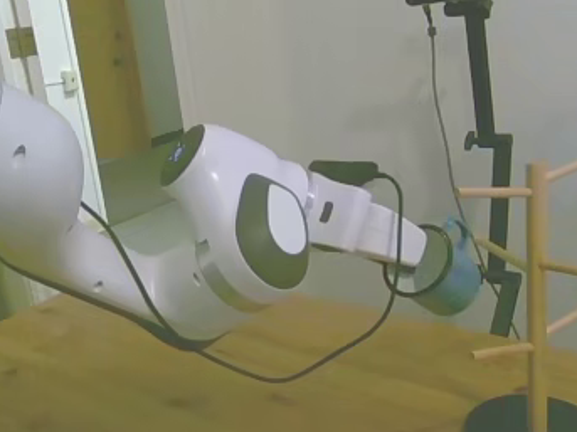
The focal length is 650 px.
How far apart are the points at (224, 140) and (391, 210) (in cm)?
17.8
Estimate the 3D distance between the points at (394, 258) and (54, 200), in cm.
32.8
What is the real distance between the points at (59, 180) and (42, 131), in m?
0.039
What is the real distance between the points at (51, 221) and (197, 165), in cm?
13.7
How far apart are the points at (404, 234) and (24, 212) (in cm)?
36.0
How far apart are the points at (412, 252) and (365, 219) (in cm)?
6.4
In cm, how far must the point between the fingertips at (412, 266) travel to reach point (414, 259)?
15.2
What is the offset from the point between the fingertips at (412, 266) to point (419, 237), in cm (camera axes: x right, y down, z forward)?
-3.3, -4.6, -14.3
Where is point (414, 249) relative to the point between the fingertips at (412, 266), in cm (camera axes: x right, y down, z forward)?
-3.9, -3.5, -14.6
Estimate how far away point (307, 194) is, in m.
0.643
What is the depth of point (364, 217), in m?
0.624
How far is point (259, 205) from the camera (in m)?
0.599
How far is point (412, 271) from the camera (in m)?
0.781
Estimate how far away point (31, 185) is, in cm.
47.3
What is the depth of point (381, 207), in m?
0.636
